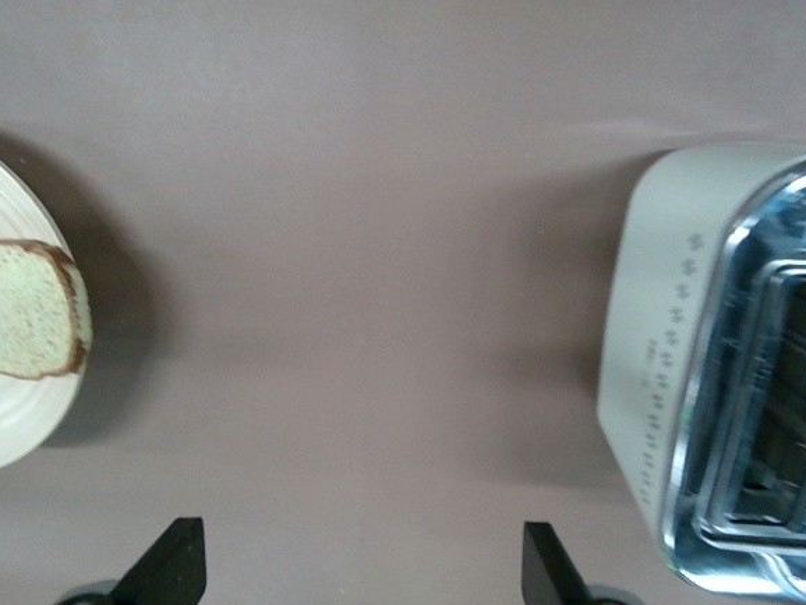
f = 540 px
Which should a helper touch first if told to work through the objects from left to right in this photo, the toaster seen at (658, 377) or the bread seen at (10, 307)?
The bread.
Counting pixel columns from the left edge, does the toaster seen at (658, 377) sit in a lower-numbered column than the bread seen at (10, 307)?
No.
